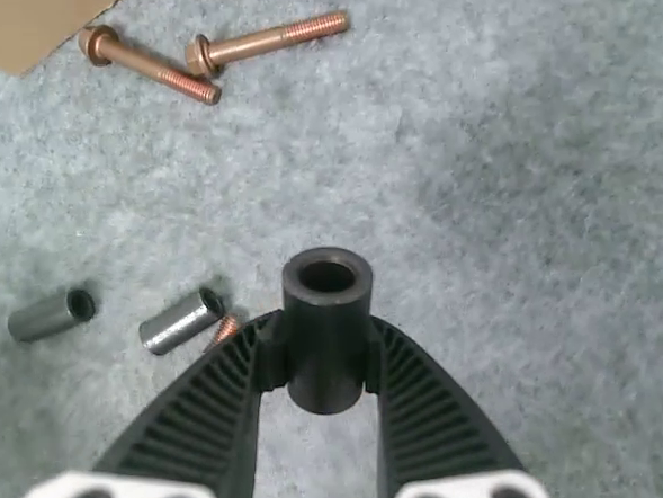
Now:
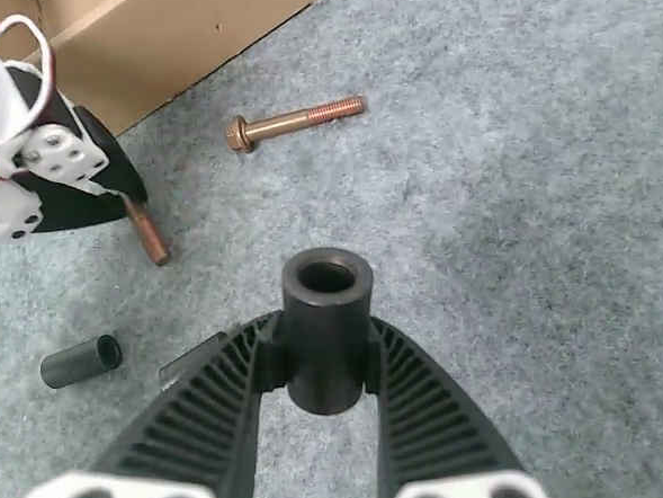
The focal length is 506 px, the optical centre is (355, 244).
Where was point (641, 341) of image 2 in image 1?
[637, 298]
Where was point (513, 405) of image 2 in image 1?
[507, 359]
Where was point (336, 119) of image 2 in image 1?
[315, 39]
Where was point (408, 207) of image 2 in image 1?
[400, 150]
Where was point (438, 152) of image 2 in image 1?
[434, 85]
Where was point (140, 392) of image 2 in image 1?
[119, 346]
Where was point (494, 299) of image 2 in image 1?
[491, 253]
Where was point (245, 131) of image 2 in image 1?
[209, 53]
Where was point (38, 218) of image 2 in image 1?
out of view
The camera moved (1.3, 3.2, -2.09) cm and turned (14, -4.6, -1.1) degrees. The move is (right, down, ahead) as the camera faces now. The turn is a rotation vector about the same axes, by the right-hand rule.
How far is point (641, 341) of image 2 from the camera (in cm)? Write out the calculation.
Same point in image 1: (637, 298)
Lens distortion: small
Without the rotation = (637, 298) rotated by (-14, 4.6, 1.1) degrees = (711, 442)
Disparity in y = 442 - 341 = 101 px
Pixels from centre = 442 - 244 = 198 px
Depth = (focal length × move down - pixels from centre × move ahead) / disparity = (506 × 3.2 - 198 × (-2.09)) / 101 = (1619.2 - (-413.82)) / 101 = 2033.02 / 101 = 20.1 cm
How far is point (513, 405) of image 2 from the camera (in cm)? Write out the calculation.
Same point in image 1: (507, 359)
Lens distortion: small
Without the rotation = (507, 359) rotated by (-14, 4.6, 1.1) degrees = (566, 509)
Disparity in y = 509 - 405 = 104 px
Pixels from centre = 509 - 244 = 265 px
Depth = (focal length × move down - pixels from centre × move ahead) / disparity = (506 × 3.2 - 265 × (-2.09)) / 104 = (1619.2 - (-553.85)) / 104 = 2173.05 / 104 = 20.9 cm
